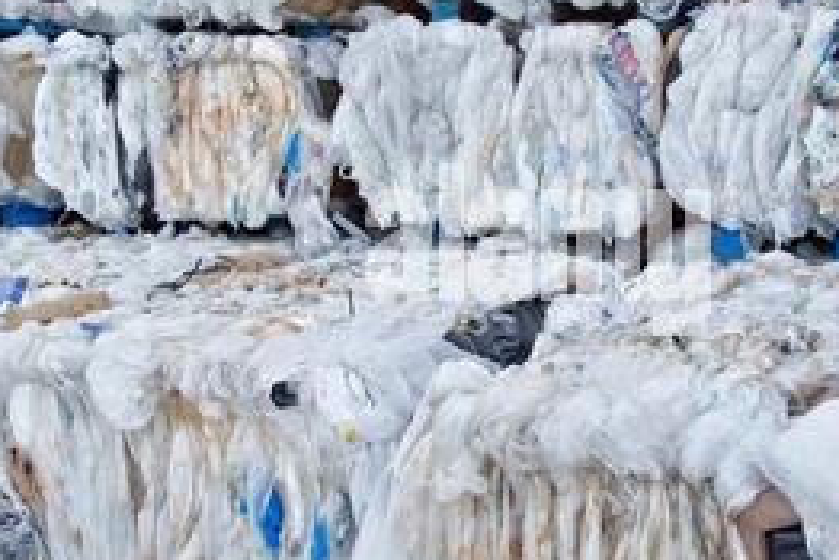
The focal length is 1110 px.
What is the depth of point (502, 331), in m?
2.014
